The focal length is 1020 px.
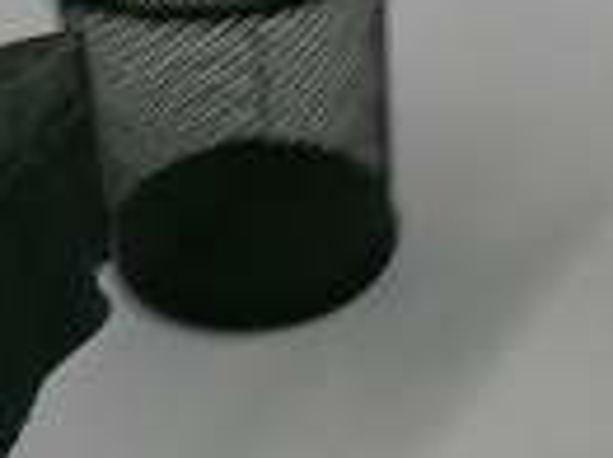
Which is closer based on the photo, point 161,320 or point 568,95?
point 161,320

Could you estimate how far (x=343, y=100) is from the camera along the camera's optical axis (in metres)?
0.246

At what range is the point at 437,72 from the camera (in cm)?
37.1

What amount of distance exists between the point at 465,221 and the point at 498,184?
2.1cm

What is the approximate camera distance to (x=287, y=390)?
0.260m

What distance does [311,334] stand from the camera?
0.898ft

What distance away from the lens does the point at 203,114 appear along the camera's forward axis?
0.235 m

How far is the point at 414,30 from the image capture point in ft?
1.305

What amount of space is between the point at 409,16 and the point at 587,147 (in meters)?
0.110

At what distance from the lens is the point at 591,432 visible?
0.787 feet

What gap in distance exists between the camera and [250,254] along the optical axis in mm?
267

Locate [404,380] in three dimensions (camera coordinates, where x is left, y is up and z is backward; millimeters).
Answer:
(-25, -38, -259)

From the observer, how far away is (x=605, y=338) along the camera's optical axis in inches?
10.31

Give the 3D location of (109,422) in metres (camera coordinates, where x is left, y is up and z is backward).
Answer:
(0.045, -0.046, -0.257)

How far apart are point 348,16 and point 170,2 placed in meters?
0.042

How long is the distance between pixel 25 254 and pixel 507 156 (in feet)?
0.840

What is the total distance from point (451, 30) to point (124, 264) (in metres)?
0.175

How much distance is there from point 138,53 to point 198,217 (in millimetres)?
50

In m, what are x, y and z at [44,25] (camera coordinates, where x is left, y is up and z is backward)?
(0.104, 0.083, -0.420)
